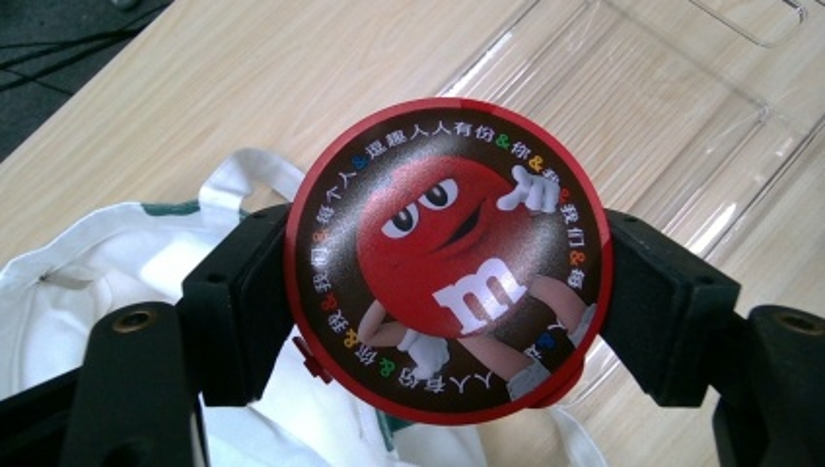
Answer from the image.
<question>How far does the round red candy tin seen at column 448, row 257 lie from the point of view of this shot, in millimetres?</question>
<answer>88 mm</answer>
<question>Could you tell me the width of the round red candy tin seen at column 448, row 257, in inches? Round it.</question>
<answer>3 in</answer>
